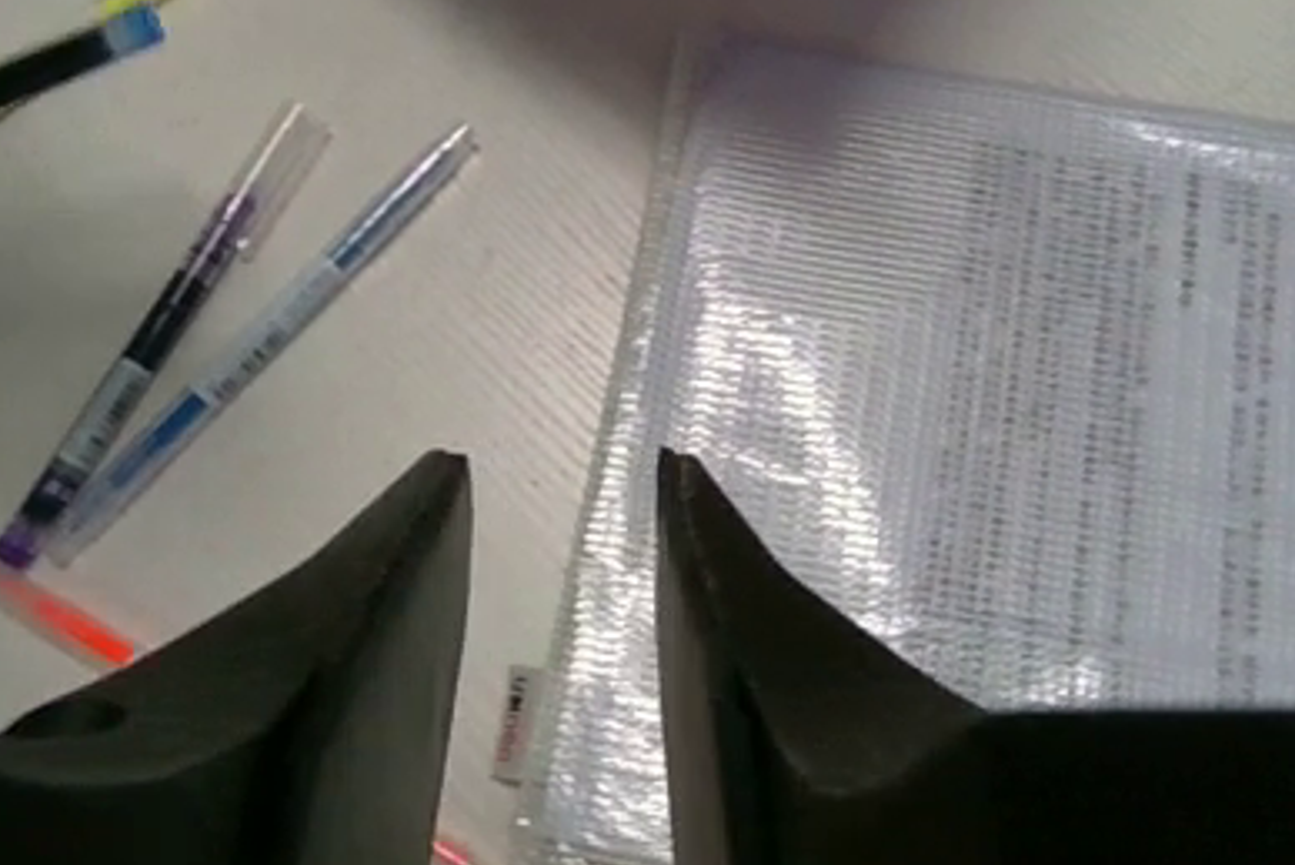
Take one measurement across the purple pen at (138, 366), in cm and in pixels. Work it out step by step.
Actual size ~ 14.1 cm
Edges: (3, 563), (311, 118)
Size in the image = sqrt((311 - 3)**2 + (563 - 118)**2) = 541 px
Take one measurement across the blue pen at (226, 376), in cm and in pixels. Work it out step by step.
Actual size ~ 15.4 cm
Edges: (51, 554), (468, 131)
Size in the image = sqrt((468 - 51)**2 + (554 - 131)**2) = 594 px
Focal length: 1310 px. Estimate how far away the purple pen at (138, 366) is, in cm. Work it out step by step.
Distance from the camera = focal length * actual size / size in the image = 1310 * 14.1 / 541 = 34.1 cm
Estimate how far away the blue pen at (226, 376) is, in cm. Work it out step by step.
Distance from the camera = focal length * actual size / size in the image = 1310 * 15.4 / 594 = 34.0 cm
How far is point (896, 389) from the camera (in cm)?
32.7
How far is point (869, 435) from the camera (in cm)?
32.3
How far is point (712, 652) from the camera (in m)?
0.093
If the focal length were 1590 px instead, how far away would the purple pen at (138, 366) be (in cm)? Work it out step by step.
Distance from the camera = focal length * actual size / size in the image = 1590 * 14.1 / 541 = 41.4 cm
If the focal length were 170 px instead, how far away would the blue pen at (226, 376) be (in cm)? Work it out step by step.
Distance from the camera = focal length * actual size / size in the image = 170 * 15.4 / 594 = 4.4 cm
